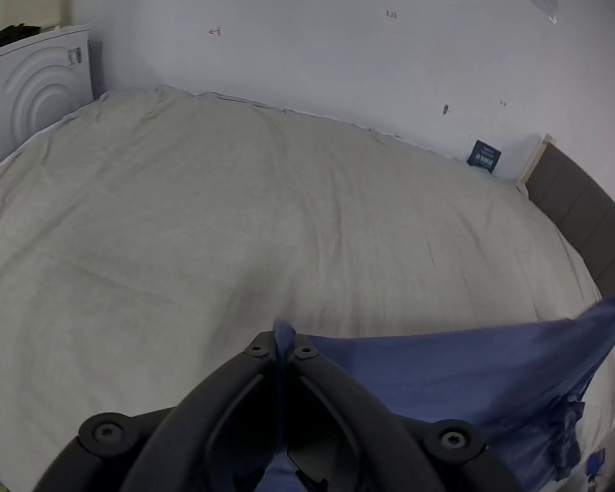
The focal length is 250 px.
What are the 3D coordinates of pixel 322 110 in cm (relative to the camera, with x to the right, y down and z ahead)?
(6.7, -53.7, 88.5)

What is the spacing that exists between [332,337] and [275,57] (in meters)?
0.95

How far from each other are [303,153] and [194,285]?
1.310 feet

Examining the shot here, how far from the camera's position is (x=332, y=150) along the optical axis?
591mm

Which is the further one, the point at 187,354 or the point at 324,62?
the point at 324,62

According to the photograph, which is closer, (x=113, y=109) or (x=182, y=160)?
(x=182, y=160)

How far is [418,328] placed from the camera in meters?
0.29

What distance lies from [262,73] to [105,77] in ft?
2.72

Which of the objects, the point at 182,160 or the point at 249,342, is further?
the point at 182,160

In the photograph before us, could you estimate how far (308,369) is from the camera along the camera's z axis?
0.08m

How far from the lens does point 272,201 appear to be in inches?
15.33

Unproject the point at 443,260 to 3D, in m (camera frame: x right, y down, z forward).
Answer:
(0.241, 0.029, 0.398)

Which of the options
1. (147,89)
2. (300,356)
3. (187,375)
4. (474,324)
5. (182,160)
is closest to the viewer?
(300,356)

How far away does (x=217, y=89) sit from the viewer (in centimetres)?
82.8

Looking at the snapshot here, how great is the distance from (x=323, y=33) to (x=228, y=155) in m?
0.66

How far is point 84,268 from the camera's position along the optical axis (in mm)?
223

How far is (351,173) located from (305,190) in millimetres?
153

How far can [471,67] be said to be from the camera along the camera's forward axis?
0.67 meters

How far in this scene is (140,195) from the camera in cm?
32.7

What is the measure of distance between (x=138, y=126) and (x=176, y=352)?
58.2 cm

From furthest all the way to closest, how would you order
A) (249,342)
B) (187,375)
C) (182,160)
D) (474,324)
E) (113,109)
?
(113,109) > (182,160) > (474,324) > (249,342) > (187,375)

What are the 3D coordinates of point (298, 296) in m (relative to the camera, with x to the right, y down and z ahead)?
(-0.010, 0.060, 0.287)

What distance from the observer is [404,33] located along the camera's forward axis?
631mm
